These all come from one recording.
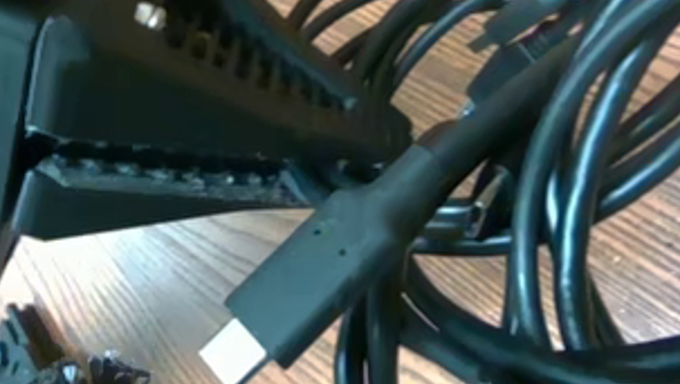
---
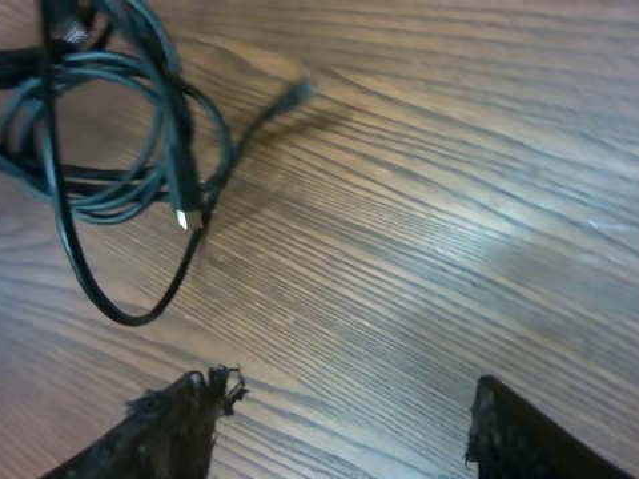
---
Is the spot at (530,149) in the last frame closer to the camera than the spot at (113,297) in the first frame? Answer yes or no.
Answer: Yes
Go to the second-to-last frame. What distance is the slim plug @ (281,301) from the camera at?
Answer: About 103 mm
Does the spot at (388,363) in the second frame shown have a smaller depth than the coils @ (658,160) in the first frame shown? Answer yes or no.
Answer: No
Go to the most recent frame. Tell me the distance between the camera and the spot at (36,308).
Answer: About 319 mm
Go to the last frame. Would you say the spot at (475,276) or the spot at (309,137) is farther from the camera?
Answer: The spot at (309,137)
